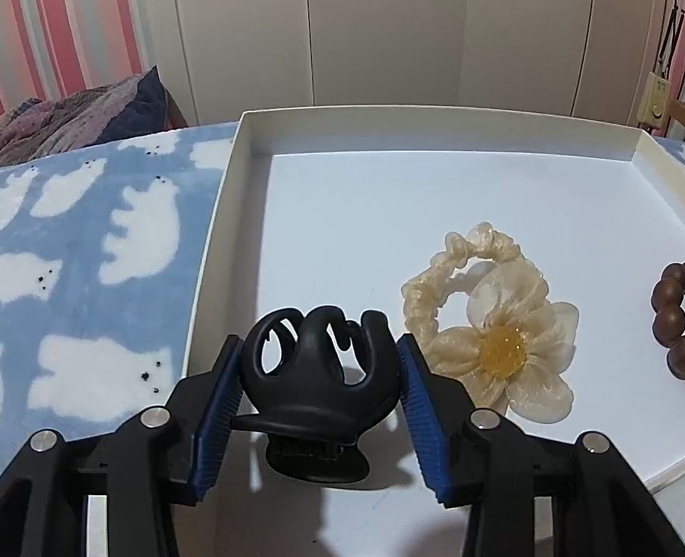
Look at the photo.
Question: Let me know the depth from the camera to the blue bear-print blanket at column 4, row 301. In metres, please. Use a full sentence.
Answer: The depth of the blue bear-print blanket at column 4, row 301 is 0.164 metres.

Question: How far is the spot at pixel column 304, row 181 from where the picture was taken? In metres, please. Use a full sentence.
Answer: From the lens, the spot at pixel column 304, row 181 is about 0.235 metres away.

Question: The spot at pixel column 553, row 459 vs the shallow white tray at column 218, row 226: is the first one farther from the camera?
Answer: no

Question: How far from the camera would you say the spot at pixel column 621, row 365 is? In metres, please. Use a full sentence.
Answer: Looking through the camera, the spot at pixel column 621, row 365 is about 0.149 metres away.

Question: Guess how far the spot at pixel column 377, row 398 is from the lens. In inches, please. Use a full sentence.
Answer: The spot at pixel column 377, row 398 appears at a camera distance of 4.1 inches.

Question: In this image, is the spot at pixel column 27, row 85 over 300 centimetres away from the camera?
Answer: no

